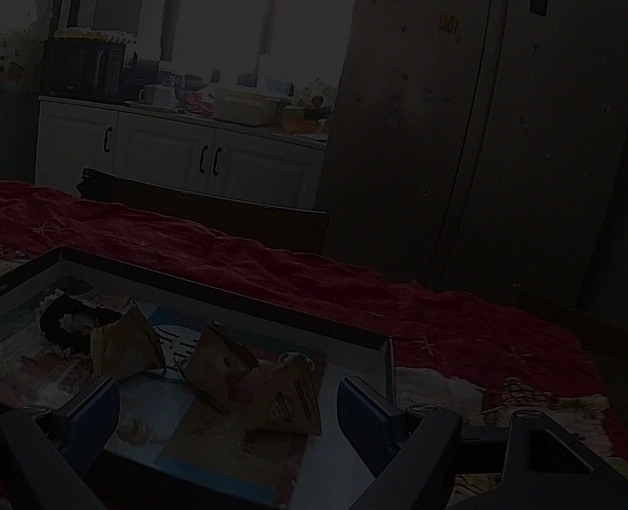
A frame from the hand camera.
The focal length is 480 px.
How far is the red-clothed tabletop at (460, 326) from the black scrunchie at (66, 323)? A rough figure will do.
0.4 m
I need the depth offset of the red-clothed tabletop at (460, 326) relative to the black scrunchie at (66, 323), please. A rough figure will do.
0.2 m
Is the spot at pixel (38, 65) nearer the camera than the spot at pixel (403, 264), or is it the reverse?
The spot at pixel (403, 264)
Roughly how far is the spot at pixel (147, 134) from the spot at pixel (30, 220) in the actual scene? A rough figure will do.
1.4 m
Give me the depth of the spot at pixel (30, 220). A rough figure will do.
0.5 m
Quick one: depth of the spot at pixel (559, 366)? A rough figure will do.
0.5 m
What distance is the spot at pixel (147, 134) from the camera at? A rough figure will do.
1.8 m
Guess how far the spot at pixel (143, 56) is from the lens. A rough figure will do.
1.9 m
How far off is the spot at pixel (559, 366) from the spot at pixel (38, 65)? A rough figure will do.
2.4 m
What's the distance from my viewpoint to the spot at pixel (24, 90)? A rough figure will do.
1.9 m
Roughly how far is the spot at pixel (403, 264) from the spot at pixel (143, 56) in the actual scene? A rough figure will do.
1.4 m
